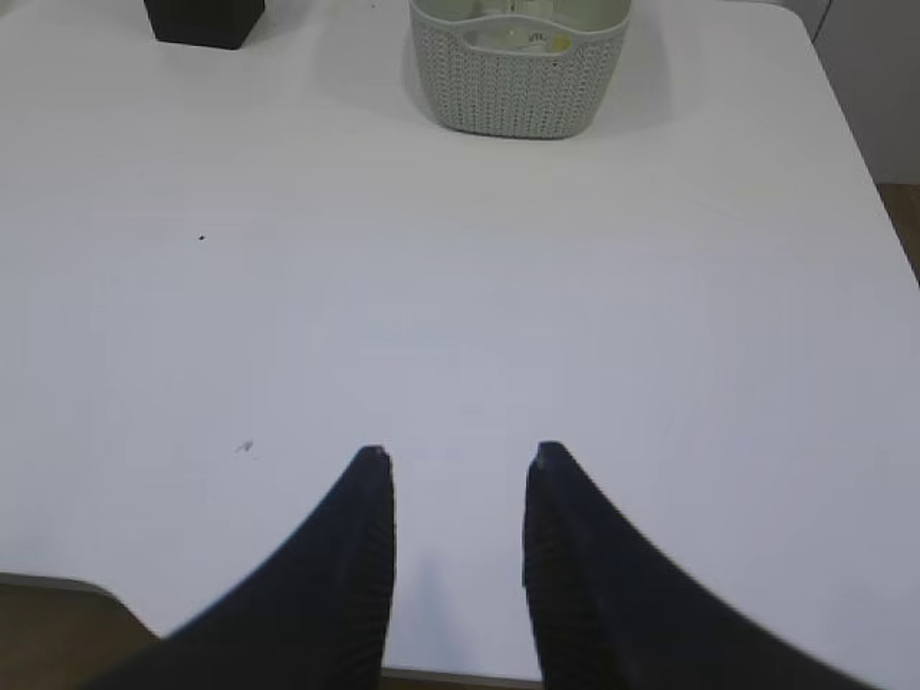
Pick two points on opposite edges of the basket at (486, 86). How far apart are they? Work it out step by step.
Physical size ≈ 13.3 cm
Edges: (419, 69), (613, 69)
Size in the image = 613 − 419 = 194 px
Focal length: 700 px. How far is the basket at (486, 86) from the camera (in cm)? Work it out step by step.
Distance from the camera = focal length × physical size / size in the image = 700 × 13.3 / 194 = 48.0 cm
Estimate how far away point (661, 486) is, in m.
0.36
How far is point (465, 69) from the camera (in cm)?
47.4
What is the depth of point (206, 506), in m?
0.34
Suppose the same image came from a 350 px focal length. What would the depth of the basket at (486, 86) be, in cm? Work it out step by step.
Distance from the camera = focal length × physical size / size in the image = 350 × 13.3 / 194 = 24.0 cm
